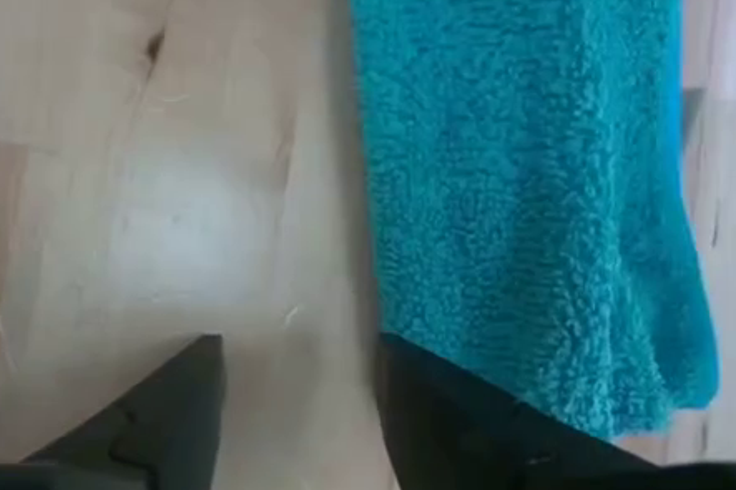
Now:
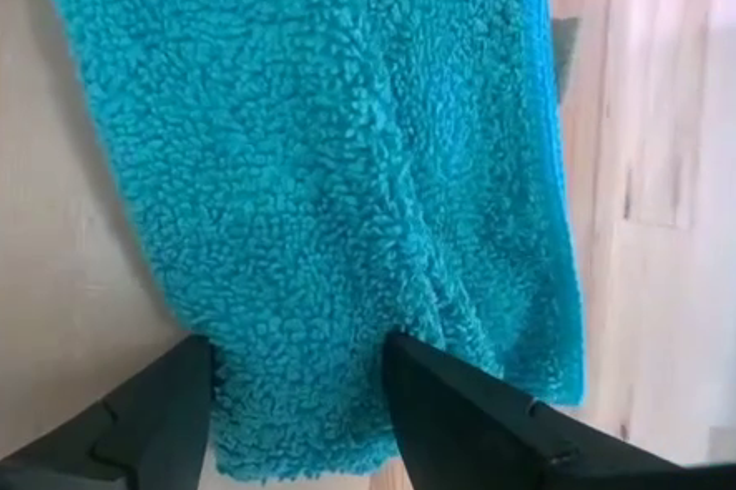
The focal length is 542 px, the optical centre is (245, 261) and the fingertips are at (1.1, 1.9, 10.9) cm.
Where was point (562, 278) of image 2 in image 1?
[692, 288]
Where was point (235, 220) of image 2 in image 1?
[450, 193]
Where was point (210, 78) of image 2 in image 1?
[460, 77]
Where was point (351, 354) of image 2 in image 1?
[519, 331]
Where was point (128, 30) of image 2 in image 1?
[410, 35]
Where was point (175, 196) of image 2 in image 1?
[413, 167]
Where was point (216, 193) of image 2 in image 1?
[442, 169]
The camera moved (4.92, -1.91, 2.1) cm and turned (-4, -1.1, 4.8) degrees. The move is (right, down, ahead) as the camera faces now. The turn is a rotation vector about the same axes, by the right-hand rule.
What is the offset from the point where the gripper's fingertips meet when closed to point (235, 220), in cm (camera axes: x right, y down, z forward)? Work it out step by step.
Match in image 1: (450, 193)
Lens distortion: small
Corrected for the turn = (450, 193) rotated by (4, 1.1, -4.8) degrees = (456, 136)
Parallax in x = 456 - 235 = 221 px
Pixels from centre = 456 - 245 = 211 px
Depth = (focal length · move right - pixels from centre · move ahead) / parallax = (542 · 4.92 - 211 · 2.1) / 221 = (2666.64 - 443.1) / 221 = 2223.54 / 221 = 10.1 cm
Right of the camera = (x - centre x) · depth / focal length = (235 - 245) · 10.1 / 542 = -0.2 cm
Down from the camera = (y - centre y) · depth / focal length = (220 - 261) · 10.1 / 542 = -0.8 cm
Offset = (right, down, depth) - fingertips = (-0.2, -0.8, 10.1) - (1.1, 1.9, 10.9) = (-1.3, -2.7, -0.8) cm
Would closing now pinch that exact spot? no
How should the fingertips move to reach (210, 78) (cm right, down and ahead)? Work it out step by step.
Match in image 1: (460, 77)
Lens distortion: small
Corrected for the turn = (460, 77) rotated by (4, 1.1, -4.8) degrees = (460, 13)
Parallax in x = 460 - 210 = 250 px
Pixels from centre = 460 - 245 = 215 px
Depth = (focal length · move right - pixels from centre · move ahead) / parallax = (542 · 4.92 - 215 · 2.1) / 250 = (2666.64 - 451.5) / 250 = 2215.14 / 250 = 8.9 cm
Right of the camera = (x - centre x) · depth / focal length = (210 - 245) · 8.9 / 542 = -0.6 cm
Down from the camera = (y - centre y) · depth / focal length = (78 - 261) · 8.9 / 542 = -3.0 cm
Offset = (right, down, depth) - fingertips = (-0.6, -3.0, 8.9) - (1.1, 1.9, 10.9) = (-1.7, -4.9, -2.0) cm
Would closing now pinch that exact spot? no
